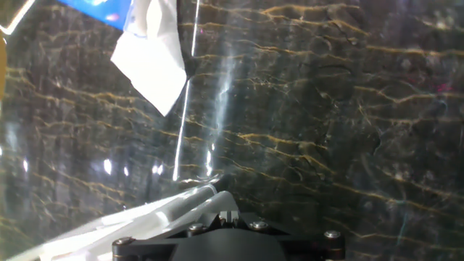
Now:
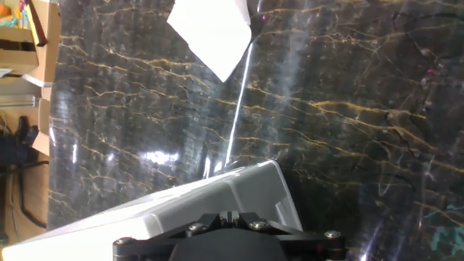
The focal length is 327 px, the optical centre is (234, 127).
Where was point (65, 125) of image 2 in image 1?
[14, 154]
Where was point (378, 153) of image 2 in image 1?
[293, 177]
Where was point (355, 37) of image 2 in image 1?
[271, 81]
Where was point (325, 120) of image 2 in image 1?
[251, 150]
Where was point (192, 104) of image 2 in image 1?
[137, 134]
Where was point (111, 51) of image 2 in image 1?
[58, 85]
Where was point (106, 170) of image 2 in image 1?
[57, 195]
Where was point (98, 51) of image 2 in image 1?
[45, 84]
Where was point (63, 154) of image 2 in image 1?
[13, 181]
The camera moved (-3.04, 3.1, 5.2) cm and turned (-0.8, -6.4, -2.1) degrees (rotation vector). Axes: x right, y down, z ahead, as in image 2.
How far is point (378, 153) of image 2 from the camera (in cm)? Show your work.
Same point in image 1: (293, 177)
Lens distortion: small
Corrected for the turn = (293, 177) rotated by (0.8, 6.4, 2.1) degrees = (330, 176)
Shift in x = 330 − 378 = -48 px
Pixels from centre = 330 − 234 = 96 px
Depth = (focal length × move right − pixels from centre × move ahead) / shift = (327 × (-3.04) − 96 × 5.2) / (-48) = (-994.08 − 499.2) / (-48) = -1493.28 / (-48) = 31.1 cm
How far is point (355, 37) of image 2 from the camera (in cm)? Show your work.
Same point in image 1: (271, 81)
Lens distortion: small
Corrected for the turn = (271, 81) rotated by (0.8, 6.4, 2.1) degrees = (311, 77)
Shift in x = 311 − 355 = -44 px
Pixels from centre = 311 − 234 = 77 px
Depth = (focal length × move right − pixels from centre × move ahead) / shift = (327 × (-3.04) − 77 × 5.2) / (-44) = (-994.08 − 400.4) / (-44) = -1394.48 / (-44) = 31.7 cm
